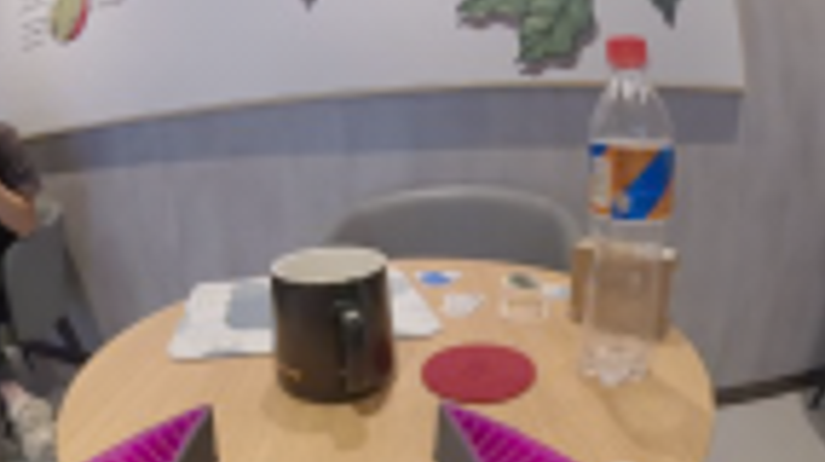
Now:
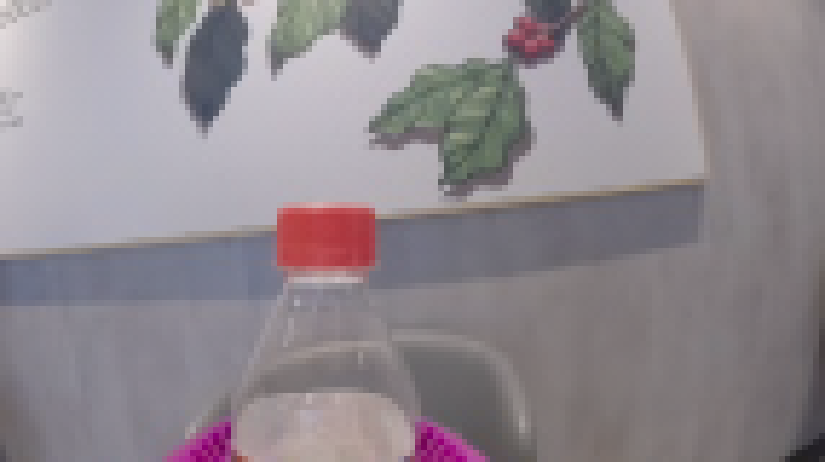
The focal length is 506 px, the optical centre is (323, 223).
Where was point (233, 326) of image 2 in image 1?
[329, 178]
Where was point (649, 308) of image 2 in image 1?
[687, 194]
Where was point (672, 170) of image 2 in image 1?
[714, 76]
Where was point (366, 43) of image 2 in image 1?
out of view
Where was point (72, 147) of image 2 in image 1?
[178, 21]
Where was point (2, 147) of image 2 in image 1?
[104, 23]
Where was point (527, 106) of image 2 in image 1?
[593, 4]
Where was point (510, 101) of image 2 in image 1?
out of view
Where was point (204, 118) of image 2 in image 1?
out of view
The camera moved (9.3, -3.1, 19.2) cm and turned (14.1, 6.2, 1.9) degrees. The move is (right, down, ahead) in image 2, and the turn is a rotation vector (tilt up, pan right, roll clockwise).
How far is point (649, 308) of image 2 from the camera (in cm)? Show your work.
Match in image 1: (687, 194)
Lens distortion: too large to triangulate
Depth by eye ≈ 107.7 cm
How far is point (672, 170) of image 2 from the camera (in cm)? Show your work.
Match in image 1: (714, 76)
Lens distortion: too large to triangulate
Depth by eye ≈ 103.5 cm
